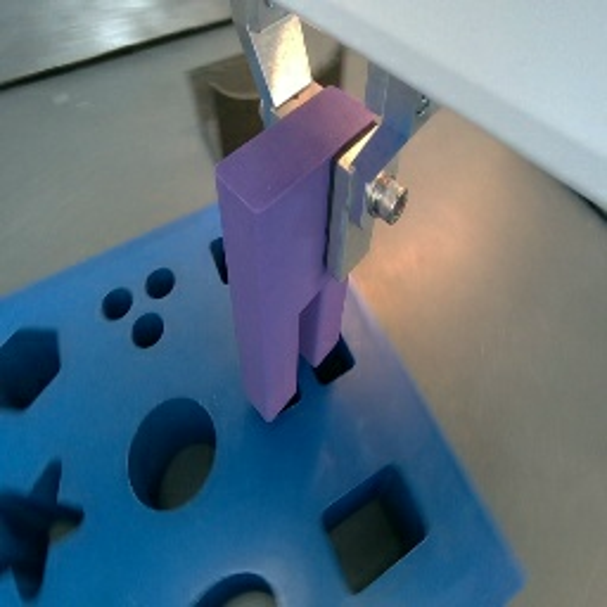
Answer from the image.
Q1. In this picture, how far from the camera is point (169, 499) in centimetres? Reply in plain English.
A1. Point (169, 499) sits about 22.0 cm away.

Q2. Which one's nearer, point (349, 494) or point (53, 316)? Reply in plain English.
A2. It's point (349, 494).

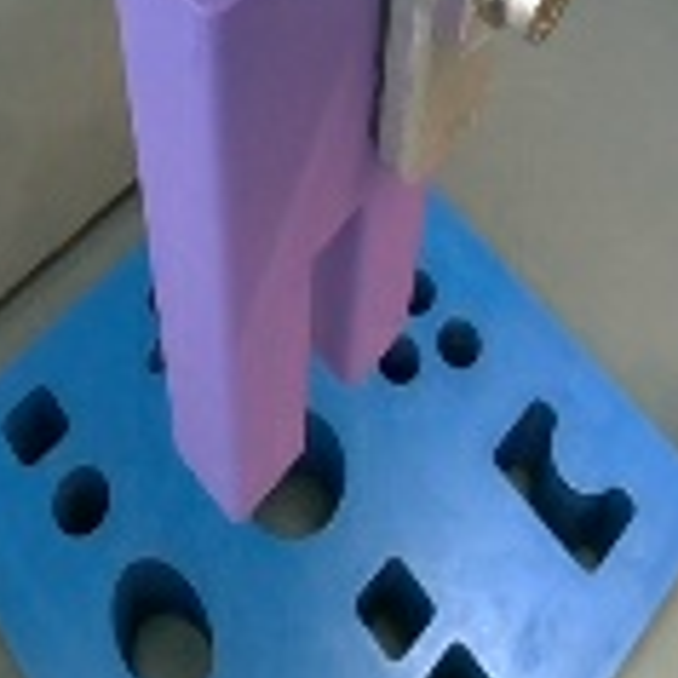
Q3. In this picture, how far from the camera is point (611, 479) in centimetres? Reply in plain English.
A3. Point (611, 479) sits about 36.8 cm away.

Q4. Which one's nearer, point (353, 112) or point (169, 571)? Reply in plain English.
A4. It's point (353, 112).

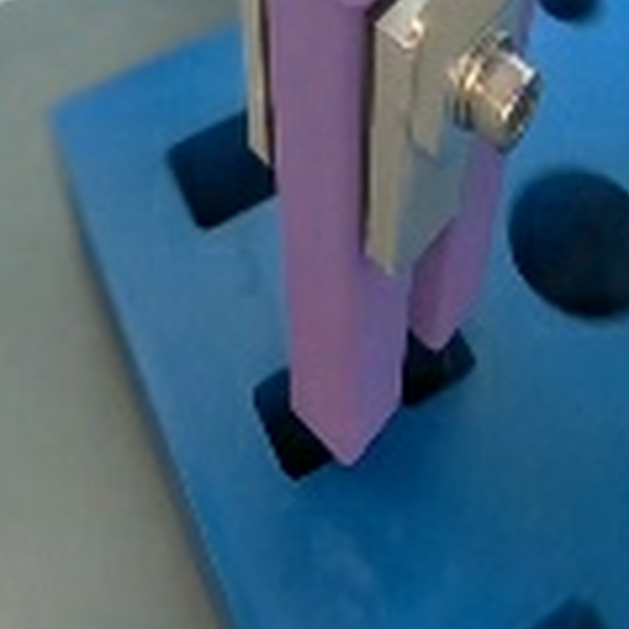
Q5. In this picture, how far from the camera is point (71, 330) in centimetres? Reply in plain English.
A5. Point (71, 330) sits about 28.1 cm away.

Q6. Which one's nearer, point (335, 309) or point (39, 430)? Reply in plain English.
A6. It's point (335, 309).

